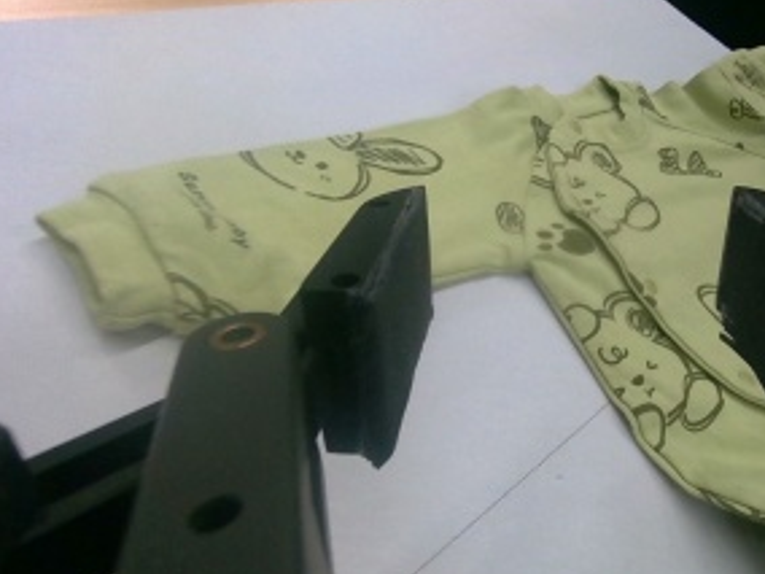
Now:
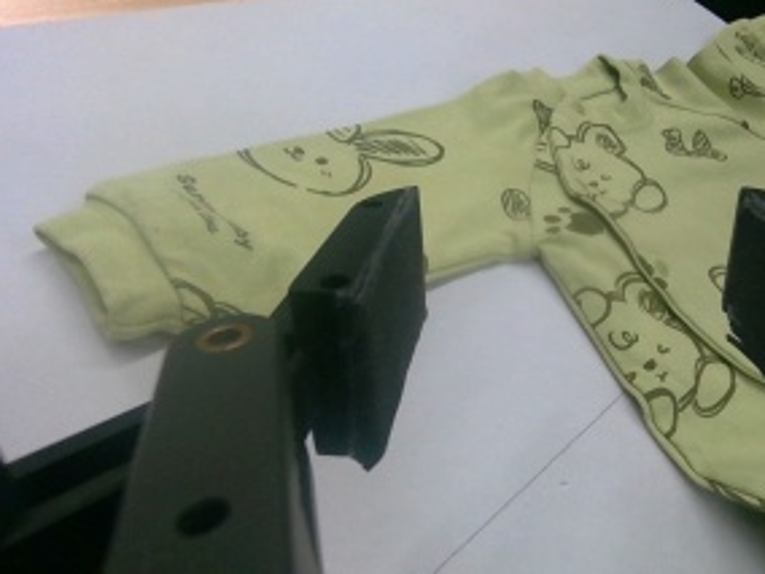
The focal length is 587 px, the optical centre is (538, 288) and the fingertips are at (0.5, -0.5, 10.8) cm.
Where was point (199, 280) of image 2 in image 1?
[195, 276]
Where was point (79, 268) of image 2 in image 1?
[77, 257]
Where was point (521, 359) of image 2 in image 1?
[511, 369]
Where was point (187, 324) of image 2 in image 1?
[182, 318]
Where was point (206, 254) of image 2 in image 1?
[203, 251]
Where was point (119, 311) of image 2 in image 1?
[114, 301]
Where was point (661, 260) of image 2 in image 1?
[651, 278]
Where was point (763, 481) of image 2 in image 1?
[752, 490]
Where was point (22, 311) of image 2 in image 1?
[20, 297]
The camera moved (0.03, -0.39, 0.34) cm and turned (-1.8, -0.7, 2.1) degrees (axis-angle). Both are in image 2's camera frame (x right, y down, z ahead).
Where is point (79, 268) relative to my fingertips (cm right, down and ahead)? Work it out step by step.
In image 1: (77, 257)
Lens distortion: small
Without the rotation = (77, 257) rotated by (1.8, 0.7, -2.1) degrees = (87, 256)
Shift in y = 256 - 268 = -12 px
Pixels from centre = 256 - 288 = -32 px
Depth = (focal length * move down - pixels from centre * move ahead) / shift = (587 * (-0.39) - (-32) * 0.34) / (-12) = (-228.93 - (-10.88)) / (-12) = -218.05 / (-12) = 18.2 cm
Right of the camera ≈ -14.4 cm
Down from the camera ≈ -0.6 cm
Offset = (right, down, depth) - fingertips = (-14.4, -0.6, 18.2) - (0.5, -0.5, 10.8) = (-14.9, -0.1, 7.4) cm
Between the fingers? no
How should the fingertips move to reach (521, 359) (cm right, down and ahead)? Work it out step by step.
In image 1: (511, 369)
Lens distortion: small
Without the rotation = (511, 369) rotated by (1.8, 0.7, -2.1) degrees = (521, 351)
Shift in y = 351 - 359 = -8 px, too small to triangulate
Depth ≈ 23.3 cm
Right of the camera = (x - centre x) * depth / focal length = (521 - 538) * 23.3 / 587 = -0.7 cm
Down from the camera = (y - centre y) * depth / focal length = (359 - 288) * 23.3 / 587 = 2.8 cm
Offset = (right, down, depth) - fingertips = (-0.7, 2.8, 23.3) - (0.5, -0.5, 10.8) = (-1.2, 3.3, 12.5) cm
Between the fingers? no
